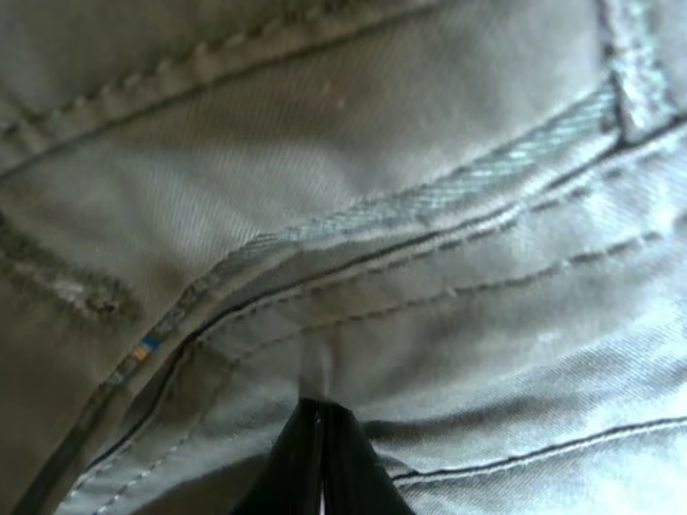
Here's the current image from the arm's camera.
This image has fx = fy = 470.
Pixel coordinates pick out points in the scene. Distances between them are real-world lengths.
Query: distance pixel [222, 152] and pixel [236, 168]
Result: 0.004m
Query: Pixel [193, 170] is how far from the camera?
(A) 0.035m
(B) 0.016m
(C) 0.077m
Result: C
Query: what is the distance from camera to pixel [424, 449] minus the distance to pixel [222, 152]
(A) 0.010m
(B) 0.105m
(C) 0.048m
(D) 0.022m
Result: D
Query: Give me the direct distance from pixel [345, 489] to pixel [424, 449].
(A) 0.042m
(B) 0.026m
(C) 0.016m
Result: A
